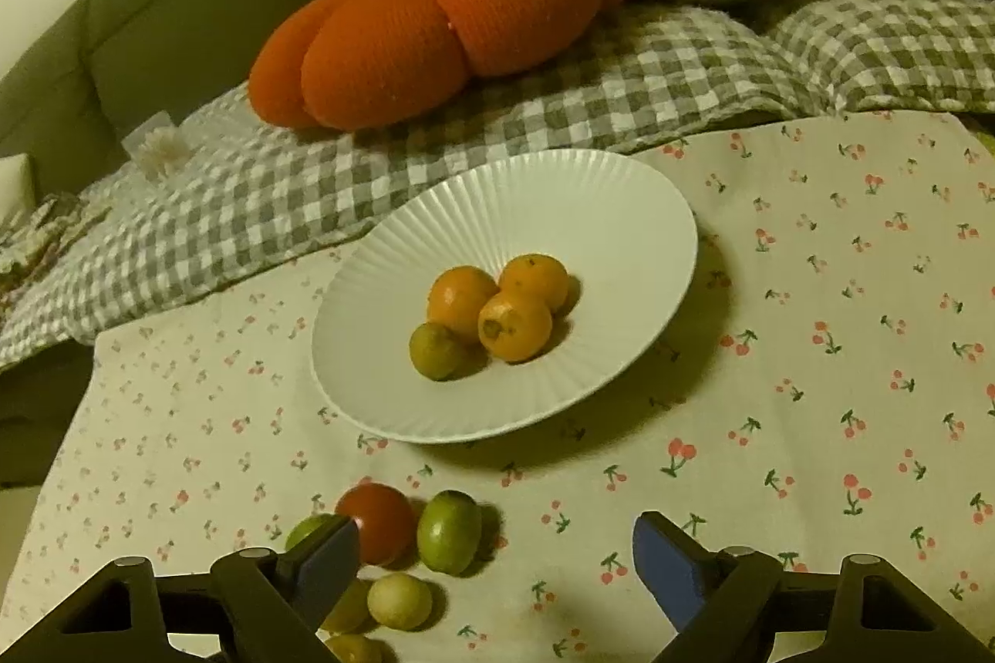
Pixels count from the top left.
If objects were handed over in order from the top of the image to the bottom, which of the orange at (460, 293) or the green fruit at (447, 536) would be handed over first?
The orange
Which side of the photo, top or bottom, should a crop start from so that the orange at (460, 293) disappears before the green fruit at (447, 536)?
Top
